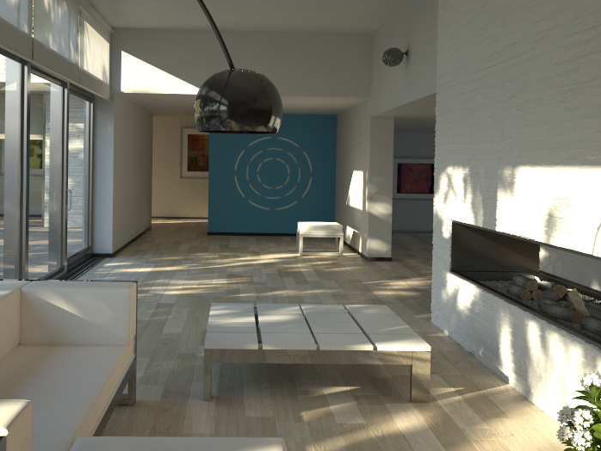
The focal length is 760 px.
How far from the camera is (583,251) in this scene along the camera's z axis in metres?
3.67

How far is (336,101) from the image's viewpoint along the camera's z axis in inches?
431

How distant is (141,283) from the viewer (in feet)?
26.2

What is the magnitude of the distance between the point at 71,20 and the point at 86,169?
2.68 m

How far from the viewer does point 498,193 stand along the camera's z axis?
15.8 ft

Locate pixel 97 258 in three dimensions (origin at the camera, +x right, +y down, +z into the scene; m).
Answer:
(-2.70, 0.44, 10.10)

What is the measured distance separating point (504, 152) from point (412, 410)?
1.67 meters

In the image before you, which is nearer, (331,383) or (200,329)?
(331,383)

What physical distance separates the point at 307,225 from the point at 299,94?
6.20 feet

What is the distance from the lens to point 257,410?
4.01 meters

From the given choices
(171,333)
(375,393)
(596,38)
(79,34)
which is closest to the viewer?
(596,38)

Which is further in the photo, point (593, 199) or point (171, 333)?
point (171, 333)

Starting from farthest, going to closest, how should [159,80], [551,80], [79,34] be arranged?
[159,80] > [79,34] > [551,80]

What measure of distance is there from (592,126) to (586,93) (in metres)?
0.18

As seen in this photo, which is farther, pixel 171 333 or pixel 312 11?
pixel 312 11

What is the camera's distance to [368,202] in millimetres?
10400

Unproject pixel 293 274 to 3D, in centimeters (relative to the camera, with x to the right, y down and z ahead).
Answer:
(-9, 57, 892)

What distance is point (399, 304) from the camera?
7199mm

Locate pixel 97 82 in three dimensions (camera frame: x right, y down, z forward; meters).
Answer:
(-2.45, -1.73, 9.03)

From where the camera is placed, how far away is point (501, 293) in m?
4.91

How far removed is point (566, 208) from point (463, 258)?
2068 mm

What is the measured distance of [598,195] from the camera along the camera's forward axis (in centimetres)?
351

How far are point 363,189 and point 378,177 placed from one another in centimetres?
48
